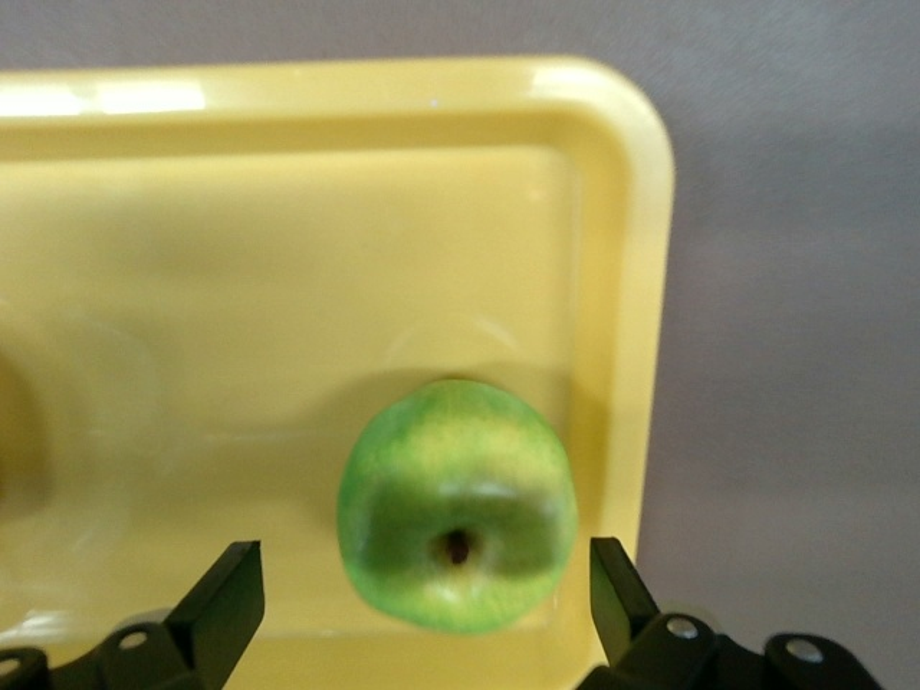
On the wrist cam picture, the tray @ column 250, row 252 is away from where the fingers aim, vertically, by 0.089 m up.
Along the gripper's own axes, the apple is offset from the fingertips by 0.009 m right, 0.013 m up and 0.005 m back.
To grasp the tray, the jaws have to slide left.
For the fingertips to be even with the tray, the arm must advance 0.047 m.
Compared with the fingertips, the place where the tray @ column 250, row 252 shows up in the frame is higher.
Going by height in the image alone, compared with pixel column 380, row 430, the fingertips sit lower.
